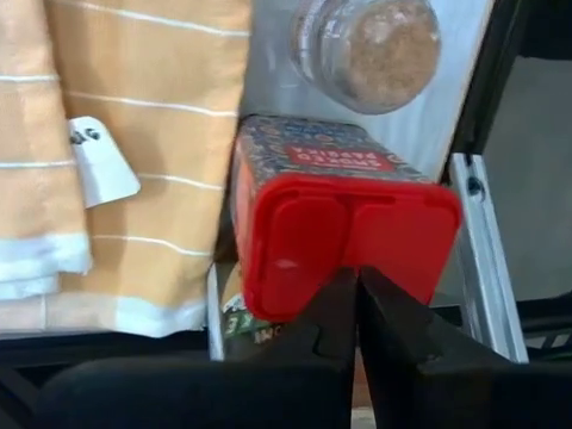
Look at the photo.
Looking through the camera, the boxy red-lidded tin at (339, 232) is about 10.9 centimetres away.
Relative to the camera, pixel (370, 262) sits at a depth of 11.5 centimetres.
The camera is separated from pixel (567, 359) by 28.4 centimetres.
As for pixel (417, 19) and pixel (217, 44), the farther away is pixel (217, 44).
The camera sees pixel (229, 87) at a depth of 15.1 centimetres.
The camera is separated from pixel (39, 142) by 13.6 centimetres.
A straight line from the boxy red-lidded tin at (339, 232) to pixel (417, 19) would be 7.2 centimetres long.
